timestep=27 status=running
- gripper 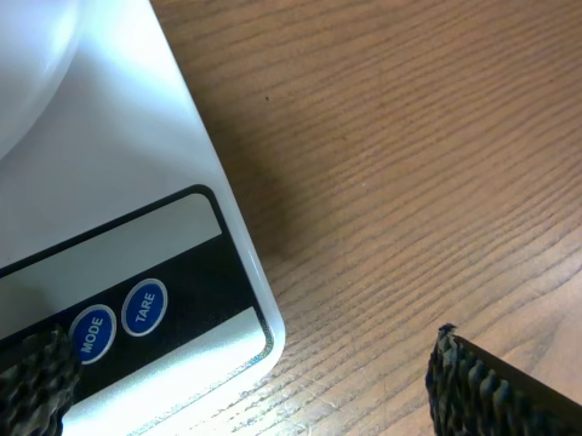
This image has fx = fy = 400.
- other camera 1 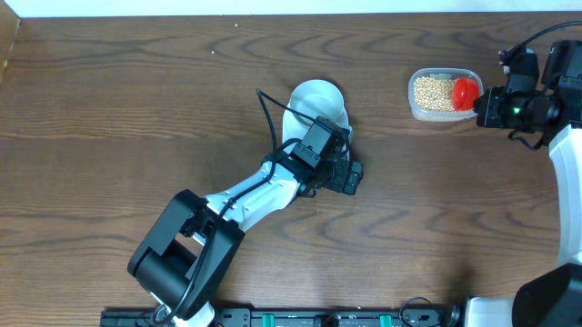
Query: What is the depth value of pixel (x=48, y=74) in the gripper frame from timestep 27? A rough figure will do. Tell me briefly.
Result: That's 81 mm.
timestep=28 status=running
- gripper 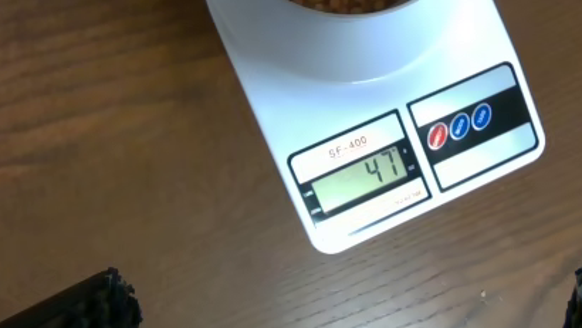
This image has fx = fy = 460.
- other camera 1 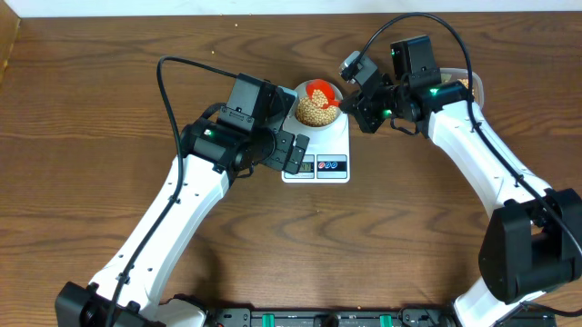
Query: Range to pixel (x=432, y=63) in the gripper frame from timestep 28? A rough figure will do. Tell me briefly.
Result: Around 251 mm.
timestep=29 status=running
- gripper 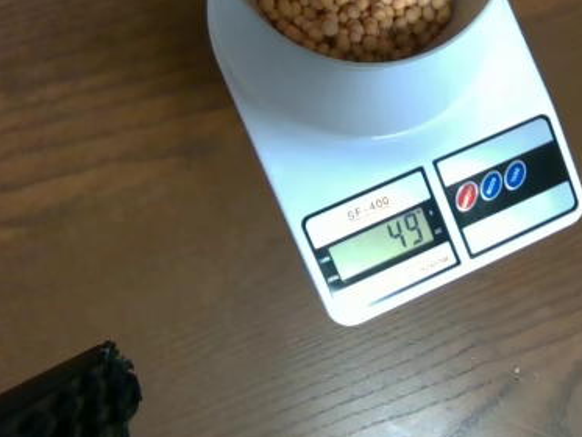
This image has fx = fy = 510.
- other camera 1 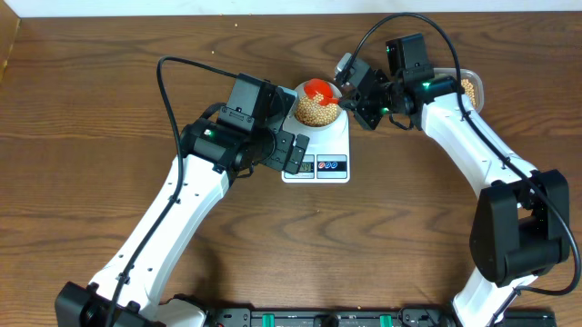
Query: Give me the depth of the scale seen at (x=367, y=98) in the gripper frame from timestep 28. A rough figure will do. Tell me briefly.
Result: Around 251 mm.
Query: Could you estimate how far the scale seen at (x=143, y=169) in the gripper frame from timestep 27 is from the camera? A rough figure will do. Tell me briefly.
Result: Roughly 97 mm from the viewpoint.
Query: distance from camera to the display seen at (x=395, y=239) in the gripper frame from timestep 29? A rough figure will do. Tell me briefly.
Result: Its depth is about 255 mm.
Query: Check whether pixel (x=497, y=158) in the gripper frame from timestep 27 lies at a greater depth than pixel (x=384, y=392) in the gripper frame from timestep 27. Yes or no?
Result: Yes
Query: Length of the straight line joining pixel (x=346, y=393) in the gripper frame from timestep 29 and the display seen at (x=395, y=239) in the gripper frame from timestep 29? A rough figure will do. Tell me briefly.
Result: 88 mm
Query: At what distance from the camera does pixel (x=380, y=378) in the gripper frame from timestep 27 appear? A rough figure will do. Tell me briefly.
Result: 154 mm, roughly.
